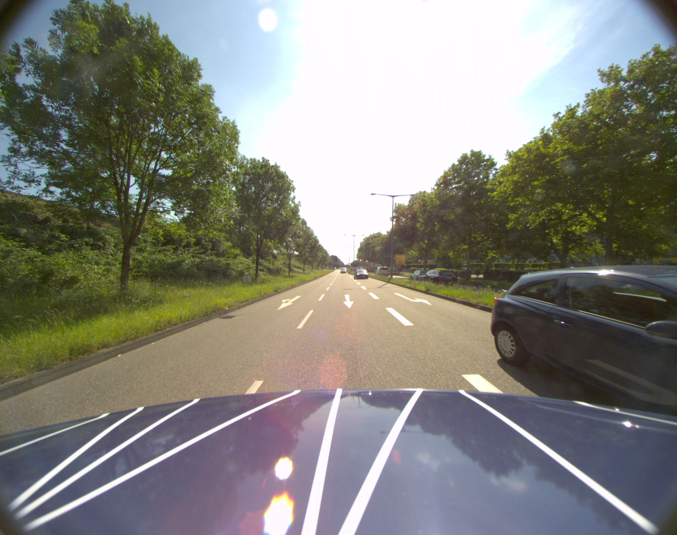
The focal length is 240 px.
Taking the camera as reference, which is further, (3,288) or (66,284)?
(66,284)

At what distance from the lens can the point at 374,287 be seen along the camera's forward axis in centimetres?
1997

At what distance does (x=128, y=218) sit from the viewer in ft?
25.1

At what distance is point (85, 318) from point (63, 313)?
689mm

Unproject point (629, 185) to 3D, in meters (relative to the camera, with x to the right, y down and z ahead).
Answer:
(11.57, -3.39, 9.50)

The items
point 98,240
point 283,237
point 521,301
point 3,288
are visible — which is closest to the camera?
point 521,301

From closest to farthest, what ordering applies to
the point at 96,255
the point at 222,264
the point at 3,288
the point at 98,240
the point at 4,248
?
1. the point at 3,288
2. the point at 4,248
3. the point at 96,255
4. the point at 98,240
5. the point at 222,264

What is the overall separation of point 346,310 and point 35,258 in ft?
44.0

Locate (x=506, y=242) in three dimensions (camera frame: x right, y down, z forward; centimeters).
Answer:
(2009, -330, 2866)

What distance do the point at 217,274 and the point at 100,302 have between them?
1171cm

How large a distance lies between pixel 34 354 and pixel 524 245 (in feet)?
116

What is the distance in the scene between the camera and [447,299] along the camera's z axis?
10.9m

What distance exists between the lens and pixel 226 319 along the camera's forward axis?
8.50 meters

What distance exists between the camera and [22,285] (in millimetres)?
8479

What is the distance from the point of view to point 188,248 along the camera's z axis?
22610 millimetres

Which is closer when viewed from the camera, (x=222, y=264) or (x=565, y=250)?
(x=222, y=264)

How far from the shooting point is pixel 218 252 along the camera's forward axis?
81.7 ft

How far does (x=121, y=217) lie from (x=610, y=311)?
11.7 metres

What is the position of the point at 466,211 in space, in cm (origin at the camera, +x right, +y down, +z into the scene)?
(1310, -602, 2463)

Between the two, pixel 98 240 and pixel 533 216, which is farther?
pixel 533 216

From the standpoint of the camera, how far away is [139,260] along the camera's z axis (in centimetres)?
1556

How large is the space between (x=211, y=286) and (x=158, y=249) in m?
8.43

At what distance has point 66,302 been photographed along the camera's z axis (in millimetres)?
8024
